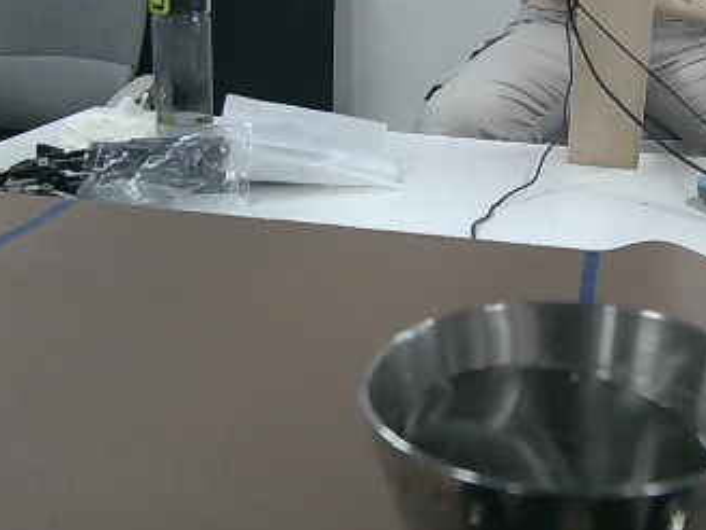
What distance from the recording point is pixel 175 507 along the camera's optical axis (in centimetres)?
43.1

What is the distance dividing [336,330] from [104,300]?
0.145 meters

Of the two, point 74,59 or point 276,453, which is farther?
point 74,59

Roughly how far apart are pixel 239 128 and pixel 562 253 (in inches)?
21.43

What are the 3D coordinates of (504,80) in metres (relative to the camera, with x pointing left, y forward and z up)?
(-0.232, 1.510, 0.283)

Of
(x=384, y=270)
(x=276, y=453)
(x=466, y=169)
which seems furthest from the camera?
(x=466, y=169)

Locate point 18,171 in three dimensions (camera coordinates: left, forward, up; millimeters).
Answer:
(337, 1061, 97)

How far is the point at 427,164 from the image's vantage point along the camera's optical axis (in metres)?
1.276

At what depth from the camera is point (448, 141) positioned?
139.1 cm

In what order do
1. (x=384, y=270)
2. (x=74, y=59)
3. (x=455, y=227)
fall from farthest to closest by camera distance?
(x=74, y=59)
(x=455, y=227)
(x=384, y=270)

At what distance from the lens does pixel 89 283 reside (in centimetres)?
65.0

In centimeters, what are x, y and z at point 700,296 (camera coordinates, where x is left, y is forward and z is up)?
(-22.2, 62.2, -2.1)

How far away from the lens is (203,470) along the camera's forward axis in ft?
1.494

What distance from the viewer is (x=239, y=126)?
3.754 ft

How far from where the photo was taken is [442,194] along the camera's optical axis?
1.163 metres

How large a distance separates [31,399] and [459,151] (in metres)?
0.894

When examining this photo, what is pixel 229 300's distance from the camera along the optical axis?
0.624 metres

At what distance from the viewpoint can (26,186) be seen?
1.039 metres

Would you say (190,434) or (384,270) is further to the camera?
(384,270)

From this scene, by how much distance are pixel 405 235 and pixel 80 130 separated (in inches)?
28.96

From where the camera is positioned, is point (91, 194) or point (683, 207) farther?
point (683, 207)

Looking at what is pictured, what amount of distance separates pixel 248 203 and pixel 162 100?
0.210 metres

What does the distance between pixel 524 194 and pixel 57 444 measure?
0.780 m
